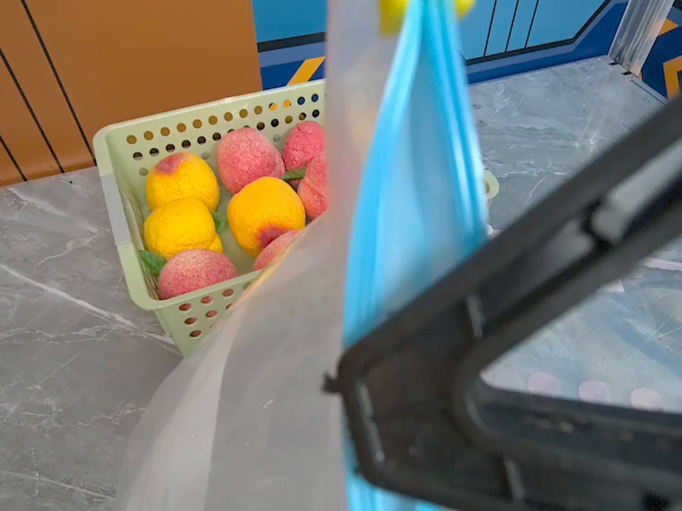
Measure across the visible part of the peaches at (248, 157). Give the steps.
Physical size: about 5.6 cm
Edge pixels: (218, 168), (275, 148)
Size in the image = sqrt((275 - 218)^2 + (168 - 148)^2) = 60 px
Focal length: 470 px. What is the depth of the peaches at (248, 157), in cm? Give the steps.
Depth = focal length * physical size / size in the image = 470 * 5.6 / 60 = 43.9 cm
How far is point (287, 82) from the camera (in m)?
0.569
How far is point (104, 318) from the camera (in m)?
0.396
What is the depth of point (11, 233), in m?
0.444
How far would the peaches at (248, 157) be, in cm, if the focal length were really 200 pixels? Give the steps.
Depth = focal length * physical size / size in the image = 200 * 5.6 / 60 = 18.7 cm
